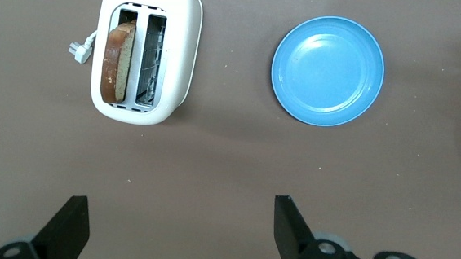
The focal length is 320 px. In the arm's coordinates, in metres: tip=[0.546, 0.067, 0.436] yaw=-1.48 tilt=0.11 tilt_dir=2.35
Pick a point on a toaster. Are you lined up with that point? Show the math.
Toaster: at (146, 47)
Where the gripper would land: (217, 79)
Gap right in the image ≈ -0.095 m
Gap up in the image ≈ 0.067 m
Image right, in the arm's axes = (cos(yaw), sin(yaw)) = (cos(-1.48), sin(-1.48)) = (0.091, -0.996)
Image up, in the arm's axes = (-sin(yaw), cos(yaw)) = (0.996, 0.091)
Move = gap right × image right + gap up × image up = -0.095 × (0.091, -0.996) + 0.067 × (0.996, 0.091) = (0.058, 0.101) m
New position = tip + move = (0.546, 0.067) + (0.058, 0.101) = (0.604, 0.168) m
Length of the move = √(0.058² + 0.101²) = 0.116 m
Lined up (within 0.02 m)? 0.116 ≥ 0.02, so no
